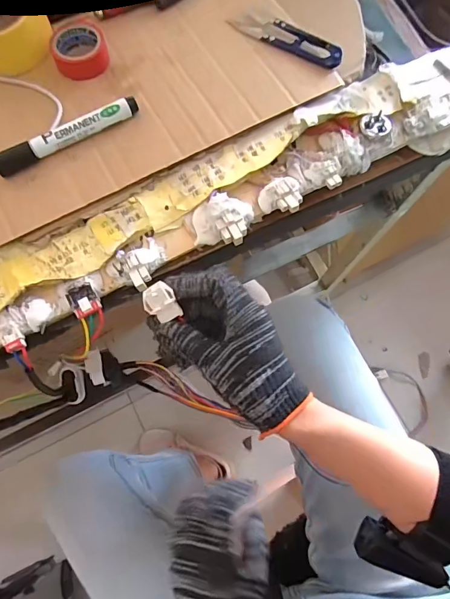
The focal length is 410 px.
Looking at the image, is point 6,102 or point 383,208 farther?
point 383,208

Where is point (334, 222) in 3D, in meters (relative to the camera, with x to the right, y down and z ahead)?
(0.147, -0.104, 0.549)

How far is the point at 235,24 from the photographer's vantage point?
0.400 meters

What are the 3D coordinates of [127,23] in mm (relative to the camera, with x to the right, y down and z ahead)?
(-96, -273, 404)

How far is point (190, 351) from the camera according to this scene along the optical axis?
320mm

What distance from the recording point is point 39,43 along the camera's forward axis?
0.379 meters

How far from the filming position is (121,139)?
357 millimetres

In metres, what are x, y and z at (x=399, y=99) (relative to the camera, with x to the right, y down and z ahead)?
(0.163, -0.186, 0.381)

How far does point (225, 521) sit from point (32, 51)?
0.465 metres

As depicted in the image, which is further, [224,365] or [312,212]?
[312,212]

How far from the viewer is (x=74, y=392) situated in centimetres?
46.5

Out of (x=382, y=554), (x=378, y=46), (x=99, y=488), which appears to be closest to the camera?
(x=382, y=554)

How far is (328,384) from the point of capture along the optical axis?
46.9 cm

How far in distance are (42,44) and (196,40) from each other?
0.145 m

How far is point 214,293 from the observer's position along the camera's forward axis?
0.318 m

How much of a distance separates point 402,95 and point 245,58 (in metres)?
0.151

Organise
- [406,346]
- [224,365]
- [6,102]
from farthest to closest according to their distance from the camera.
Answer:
[406,346] > [6,102] > [224,365]

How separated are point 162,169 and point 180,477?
0.593m

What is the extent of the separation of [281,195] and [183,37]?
198 mm

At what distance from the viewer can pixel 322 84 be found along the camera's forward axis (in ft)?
1.242

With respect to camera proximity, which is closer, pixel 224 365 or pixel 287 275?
pixel 224 365

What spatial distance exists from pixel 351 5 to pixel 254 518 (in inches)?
20.69

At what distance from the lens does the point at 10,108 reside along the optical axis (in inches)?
14.69
